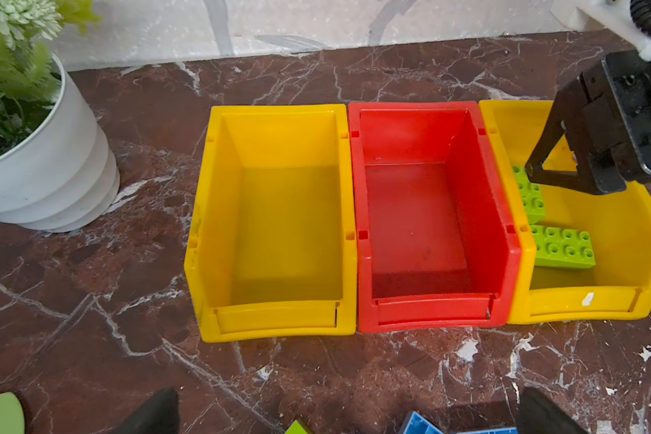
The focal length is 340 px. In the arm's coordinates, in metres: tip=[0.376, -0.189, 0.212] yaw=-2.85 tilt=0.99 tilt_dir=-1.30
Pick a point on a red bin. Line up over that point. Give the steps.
Red bin: pixel (434, 112)
Spot straight below the gripper: (335, 421)
Gap right in the image ≈ 0.087 m
Gap up in the image ≈ 0.228 m
Image right, in the arm's axes = (cos(yaw), sin(yaw)) = (cos(-2.85), sin(-2.85)) = (-0.958, -0.287)
Image up, in the arm's axes = (-sin(yaw), cos(yaw)) = (0.287, -0.958)
Move = gap right × image right + gap up × image up = 0.087 × (-0.958, -0.287) + 0.228 × (0.287, -0.958) = (-0.018, -0.243) m
New position = tip + move = (0.376, -0.189) + (-0.018, -0.243) = (0.358, -0.432) m
Length of the move = √((-0.018)² + (-0.243)²) = 0.244 m
Lined up already (within 0.02 m)? 0.244 ≥ 0.02, so no
